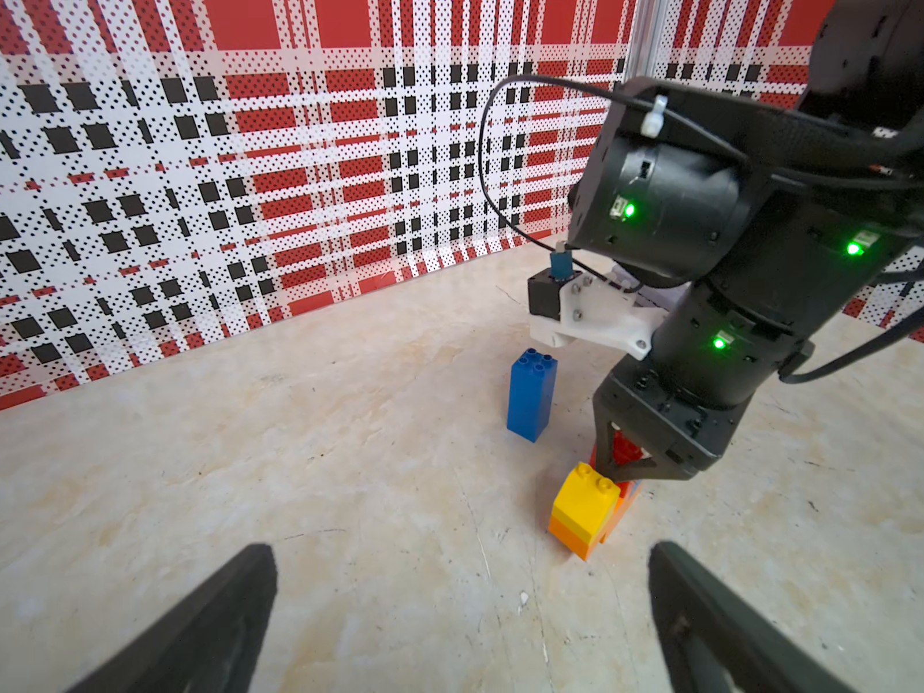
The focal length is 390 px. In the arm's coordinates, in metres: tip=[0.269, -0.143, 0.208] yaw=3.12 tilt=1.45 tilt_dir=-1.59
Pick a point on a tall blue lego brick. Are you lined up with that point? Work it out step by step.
Tall blue lego brick: at (534, 369)
Where the gripper would land, going straight down: below the picture
Offset right in the picture ≈ 0.064 m
Offset up in the picture ≈ 0.222 m
Picture right, in the arm's axes = (cos(yaw), sin(yaw)) = (cos(3.12), sin(3.12)) = (-1.000, 0.022)
Picture up, in the arm's axes = (-sin(yaw), cos(yaw)) = (-0.022, -1.000)
Move = offset right × picture right + offset up × picture up = 0.064 × (-1.000, 0.022) + 0.222 × (-0.022, -1.000) = (-0.069, -0.221) m
Goal = tip + move = (0.269, -0.143) + (-0.069, -0.221) = (0.200, -0.364) m
Length of the move = √((-0.069)² + (-0.221)²) = 0.232 m
Lined up (within 0.02 m)? 0.232 ≥ 0.02, so no
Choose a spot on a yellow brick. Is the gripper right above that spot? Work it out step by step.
Yellow brick: at (588, 496)
Where the gripper would land, going straight down: below the picture
Offset right in the picture ≈ 0.086 m
Offset up in the picture ≈ 0.117 m
Picture right, in the arm's axes = (cos(yaw), sin(yaw)) = (cos(3.12), sin(3.12)) = (-1.000, 0.022)
Picture up, in the arm's axes = (-sin(yaw), cos(yaw)) = (-0.022, -1.000)
Move = offset right × picture right + offset up × picture up = 0.086 × (-1.000, 0.022) + 0.117 × (-0.022, -1.000) = (-0.089, -0.115) m
Goal = tip + move = (0.269, -0.143) + (-0.089, -0.115) = (0.180, -0.258) m
Length of the move = √((-0.089)² + (-0.115)²) = 0.145 m
Lined up (within 0.02 m)? 0.145 ≥ 0.02, so no
